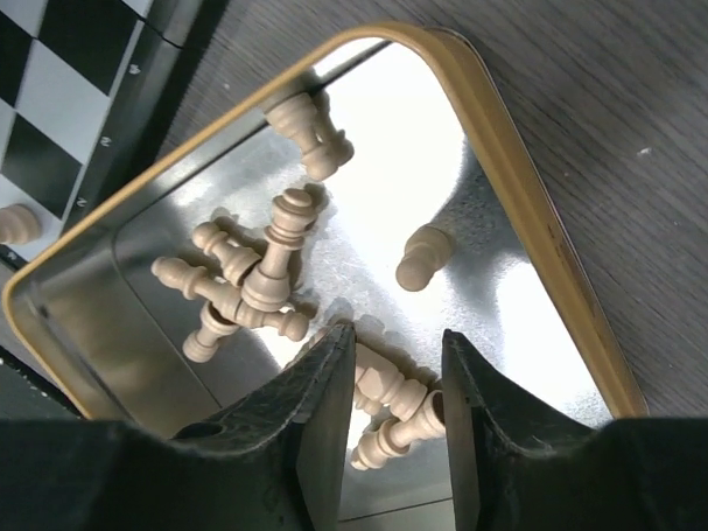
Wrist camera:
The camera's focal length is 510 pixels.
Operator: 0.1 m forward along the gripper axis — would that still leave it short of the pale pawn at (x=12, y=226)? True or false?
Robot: false
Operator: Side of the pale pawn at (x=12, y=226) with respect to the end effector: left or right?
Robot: left
